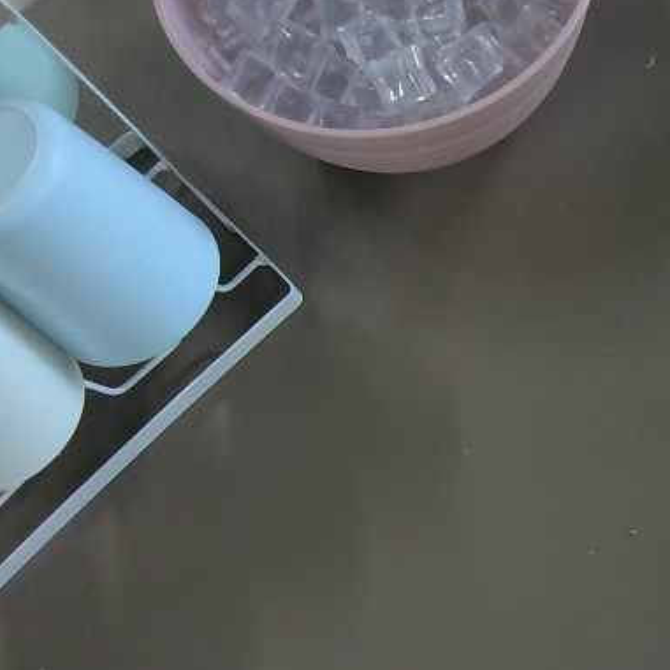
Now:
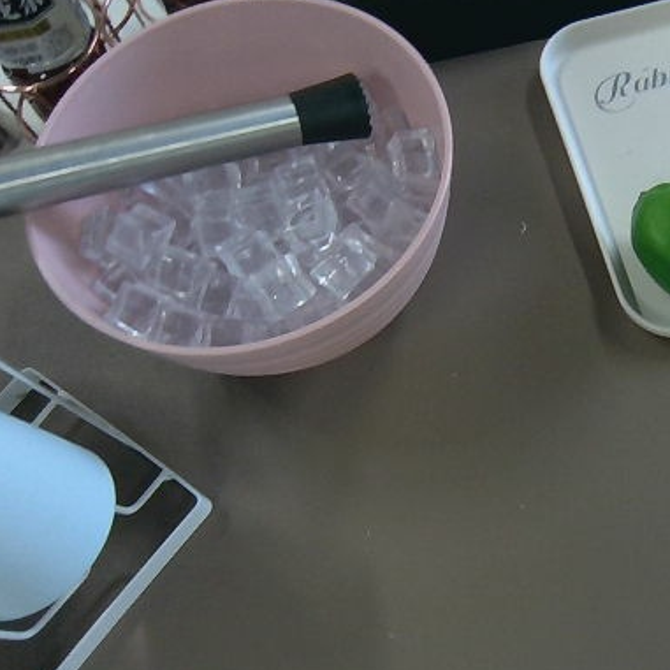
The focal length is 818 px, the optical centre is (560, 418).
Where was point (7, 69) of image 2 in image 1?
out of view
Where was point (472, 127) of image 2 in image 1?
out of view
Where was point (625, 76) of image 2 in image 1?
out of view
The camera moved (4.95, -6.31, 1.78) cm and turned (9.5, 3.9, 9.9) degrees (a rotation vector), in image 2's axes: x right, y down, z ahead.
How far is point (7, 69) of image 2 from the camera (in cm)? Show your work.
Same point in image 1: out of view, so can't triangulate
Estimated depth ≈ 45.8 cm
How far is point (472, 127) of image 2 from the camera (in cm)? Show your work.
Same point in image 1: out of view, so can't triangulate
Estimated depth ≈ 49.7 cm
